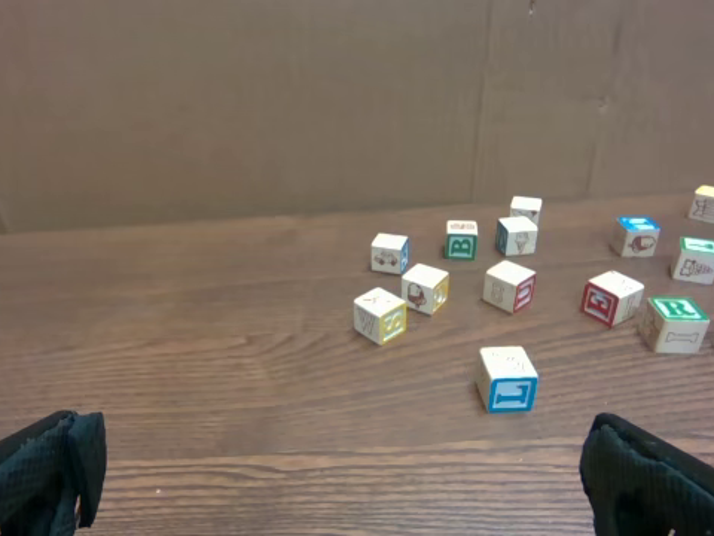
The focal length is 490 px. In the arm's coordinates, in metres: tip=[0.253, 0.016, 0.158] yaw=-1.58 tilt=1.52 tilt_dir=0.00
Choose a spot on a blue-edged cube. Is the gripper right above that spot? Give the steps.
Blue-edged cube: at (507, 377)
Going straight down, the gripper lands: below the image
Error right in the image ~ 0.108 m
Error up in the image ~ 0.166 m
Image right, in the arm's axes = (cos(yaw), sin(yaw)) = (cos(-1.58), sin(-1.58)) = (-0.009, -1.000)
Image up, in the arm's axes = (-sin(yaw), cos(yaw)) = (1.000, -0.009)
Move = error right * image right + error up * image up = 0.108 * (-0.009, -1.000) + 0.166 * (1.000, -0.009) = (0.165, -0.109) m
Target = tip + move = (0.253, 0.016) + (0.165, -0.109) = (0.418, -0.093) m
Distance to move = sqrt(0.165**2 + (-0.109)**2) = 0.198 m
Lined up (within 0.02 m)? 0.198 >= 0.02, so no
